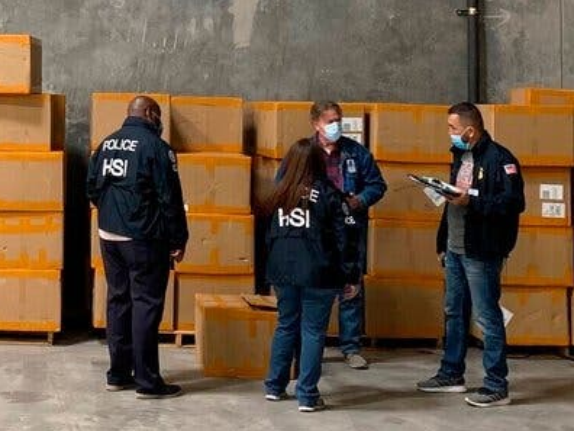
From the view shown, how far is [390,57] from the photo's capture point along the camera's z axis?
8.78 metres

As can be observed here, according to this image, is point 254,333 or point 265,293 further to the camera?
point 265,293

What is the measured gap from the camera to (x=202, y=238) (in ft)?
24.4

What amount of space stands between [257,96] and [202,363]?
2866 millimetres

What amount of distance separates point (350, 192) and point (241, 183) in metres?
1.00

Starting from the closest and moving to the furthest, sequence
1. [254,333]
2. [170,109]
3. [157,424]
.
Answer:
[157,424], [254,333], [170,109]

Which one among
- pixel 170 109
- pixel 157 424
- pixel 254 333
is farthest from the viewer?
pixel 170 109

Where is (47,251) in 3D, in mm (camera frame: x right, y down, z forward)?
(-1731, 261, 7486)

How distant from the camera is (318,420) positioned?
5483 millimetres

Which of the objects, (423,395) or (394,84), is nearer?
(423,395)

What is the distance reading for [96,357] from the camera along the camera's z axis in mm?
7159

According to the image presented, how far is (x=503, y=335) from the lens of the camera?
579 centimetres

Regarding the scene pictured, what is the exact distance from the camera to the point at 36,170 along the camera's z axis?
24.5ft

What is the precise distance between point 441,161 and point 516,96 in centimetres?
96

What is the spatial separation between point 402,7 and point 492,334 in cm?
389

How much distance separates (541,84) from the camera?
887 cm

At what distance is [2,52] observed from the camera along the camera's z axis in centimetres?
732

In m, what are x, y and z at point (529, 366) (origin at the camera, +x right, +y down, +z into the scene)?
(1.69, 1.05, 7.13)

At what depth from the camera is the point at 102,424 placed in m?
5.35

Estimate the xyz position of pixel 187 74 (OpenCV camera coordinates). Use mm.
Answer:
(-832, -1179, 8627)

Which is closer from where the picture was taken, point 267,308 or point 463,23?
point 267,308

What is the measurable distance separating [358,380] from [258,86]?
3.11 metres

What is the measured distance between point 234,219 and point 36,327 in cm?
162
